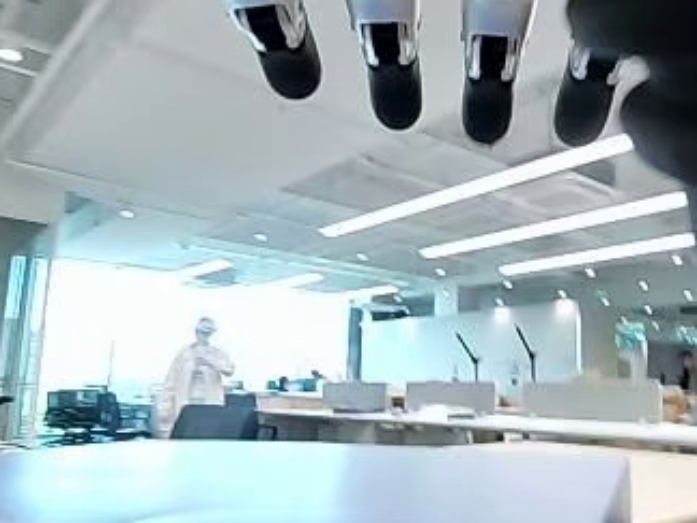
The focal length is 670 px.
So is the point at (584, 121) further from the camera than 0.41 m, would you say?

No

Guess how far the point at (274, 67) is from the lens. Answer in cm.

18.3 cm

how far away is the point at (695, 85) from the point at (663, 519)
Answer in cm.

34.4 cm

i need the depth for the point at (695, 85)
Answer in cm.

5.3 cm

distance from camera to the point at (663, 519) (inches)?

13.0 in

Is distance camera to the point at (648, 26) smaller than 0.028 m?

No

